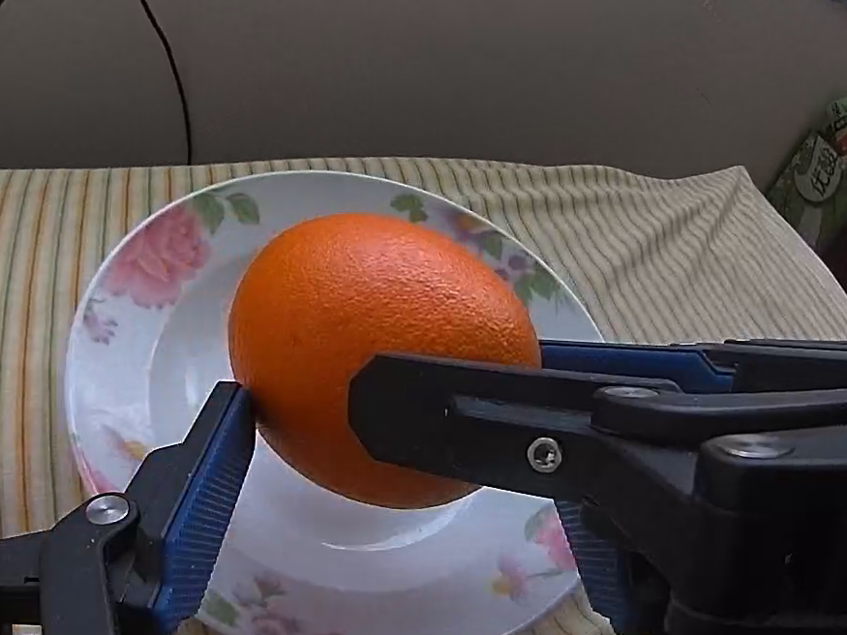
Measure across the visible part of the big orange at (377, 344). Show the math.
Physical size ≈ 5.6 cm
Edges: (307, 477), (435, 234)
Size in the image = √((435 - 307)² + (477 - 234)²) = 275 px
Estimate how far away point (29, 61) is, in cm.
32.9
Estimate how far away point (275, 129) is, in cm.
44.3
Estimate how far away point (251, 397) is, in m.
0.11
